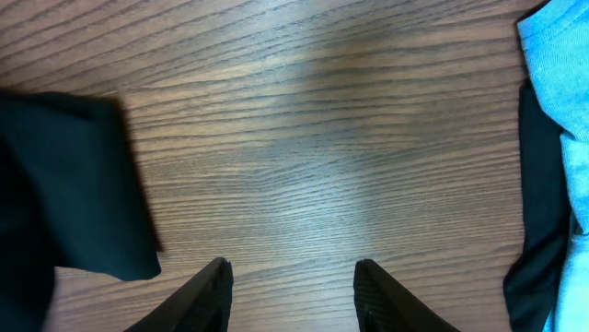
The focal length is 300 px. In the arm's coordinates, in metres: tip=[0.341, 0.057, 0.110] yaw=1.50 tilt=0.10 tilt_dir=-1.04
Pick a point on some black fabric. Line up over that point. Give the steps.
Black fabric: at (532, 278)
Spot straight below the gripper: (307, 134)
Gap right in the picture: about 0.172 m
Gap up in the picture: about -0.104 m
Picture right, in the arm's axes = (cos(yaw), sin(yaw)) = (cos(1.50), sin(1.50)) = (0.071, 0.997)
Picture up, in the arm's axes = (-sin(yaw), cos(yaw)) = (-0.997, 0.071)
Move = gap right * picture right + gap up * picture up = 0.172 * (0.071, 0.997) + (-0.104) * (-0.997, 0.071) = (0.116, 0.164) m
Target = tip + move = (0.341, 0.057) + (0.116, 0.164) = (0.457, 0.221) m
Distance to move = sqrt(0.116^2 + 0.164^2) = 0.201 m
Already lined up (within 0.02 m)? 0.201 >= 0.02, so no
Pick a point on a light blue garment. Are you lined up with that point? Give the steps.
Light blue garment: at (555, 29)
Spot straight below the gripper: (307, 134)
Gap right in the picture: about 0.123 m
Gap up in the picture: about 0.066 m
Picture right, in the arm's axes = (cos(yaw), sin(yaw)) = (cos(1.50), sin(1.50)) = (0.071, 0.997)
Picture up, in the arm's axes = (-sin(yaw), cos(yaw)) = (-0.997, 0.071)
Move = gap right * picture right + gap up * picture up = 0.123 * (0.071, 0.997) + 0.066 * (-0.997, 0.071) = (-0.057, 0.127) m
Target = tip + move = (0.341, 0.057) + (-0.057, 0.127) = (0.284, 0.184) m
Distance to move = sqrt((-0.057)^2 + 0.127^2) = 0.139 m
Lined up (within 0.02 m)? 0.139 >= 0.02, so no
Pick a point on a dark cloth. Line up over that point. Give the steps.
Dark cloth: at (76, 219)
Spot straight below the gripper: (307, 134)
Gap right in the picture: about -0.181 m
Gap up in the picture: about -0.073 m
Picture right, in the arm's axes = (cos(yaw), sin(yaw)) = (cos(1.50), sin(1.50)) = (0.071, 0.997)
Picture up, in the arm's axes = (-sin(yaw), cos(yaw)) = (-0.997, 0.071)
Move = gap right * picture right + gap up * picture up = -0.181 * (0.071, 0.997) + (-0.073) * (-0.997, 0.071) = (0.060, -0.186) m
Target = tip + move = (0.341, 0.057) + (0.060, -0.186) = (0.401, -0.129) m
Distance to move = sqrt(0.060^2 + (-0.186)^2) = 0.195 m
Already lined up (within 0.02 m)? 0.195 >= 0.02, so no
